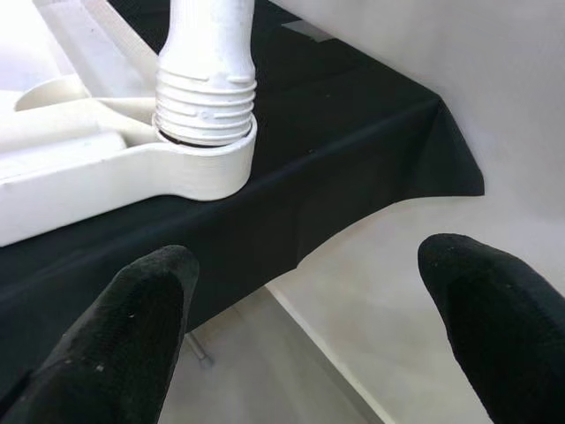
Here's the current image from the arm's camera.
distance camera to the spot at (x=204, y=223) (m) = 0.220
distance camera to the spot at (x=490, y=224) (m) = 0.385
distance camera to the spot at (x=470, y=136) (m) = 0.365
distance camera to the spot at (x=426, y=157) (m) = 0.391
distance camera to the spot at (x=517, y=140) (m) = 0.333
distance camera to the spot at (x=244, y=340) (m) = 0.851
